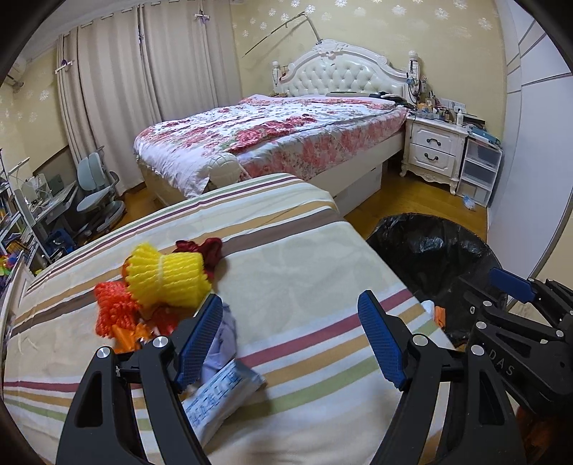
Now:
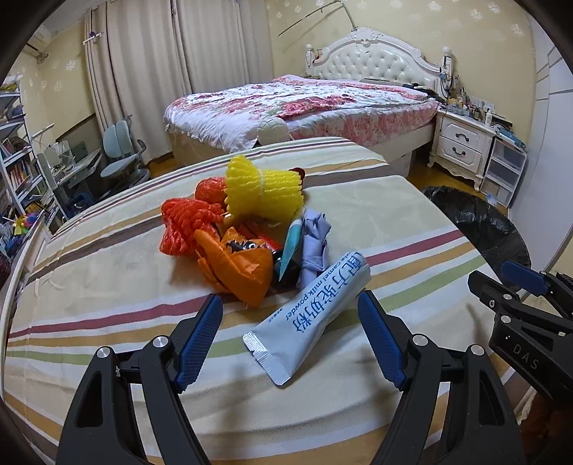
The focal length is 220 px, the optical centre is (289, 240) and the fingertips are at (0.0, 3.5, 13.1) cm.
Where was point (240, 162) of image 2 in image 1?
[144, 250]
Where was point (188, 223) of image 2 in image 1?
[108, 314]
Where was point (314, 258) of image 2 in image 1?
[211, 356]
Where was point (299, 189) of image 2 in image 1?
[197, 279]
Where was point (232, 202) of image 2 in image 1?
[138, 297]
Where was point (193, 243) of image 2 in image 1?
[116, 333]
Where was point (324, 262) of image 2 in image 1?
[222, 358]
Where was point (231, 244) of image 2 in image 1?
[139, 341]
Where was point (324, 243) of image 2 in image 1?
[221, 339]
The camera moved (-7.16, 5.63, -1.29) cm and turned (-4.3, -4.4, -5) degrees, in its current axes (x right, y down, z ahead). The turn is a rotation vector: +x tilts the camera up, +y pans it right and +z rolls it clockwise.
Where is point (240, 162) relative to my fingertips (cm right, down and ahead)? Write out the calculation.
Same point in image 1: (144, 250)
Lens distortion: too large to triangulate
Estimated depth ≈ 17.3 cm
Right of the camera ≈ -4.1 cm
Down from the camera ≈ -6.6 cm
From the fingertips = (right, down, depth) - fingertips = (-4.1, -6.6, 17.3) - (0.0, 3.5, 13.1) = (-4.1, -10.1, 4.2) cm
Between the fingers? no
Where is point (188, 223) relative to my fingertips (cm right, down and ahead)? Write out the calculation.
Same point in image 1: (108, 314)
Lens distortion: too large to triangulate
Estimated depth ≈ 16.2 cm
Right of the camera ≈ -8.1 cm
Down from the camera ≈ -1.4 cm
From the fingertips = (right, down, depth) - fingertips = (-8.1, -1.4, 16.2) - (0.0, 3.5, 13.1) = (-8.1, -4.9, 3.1) cm
Between the fingers? no
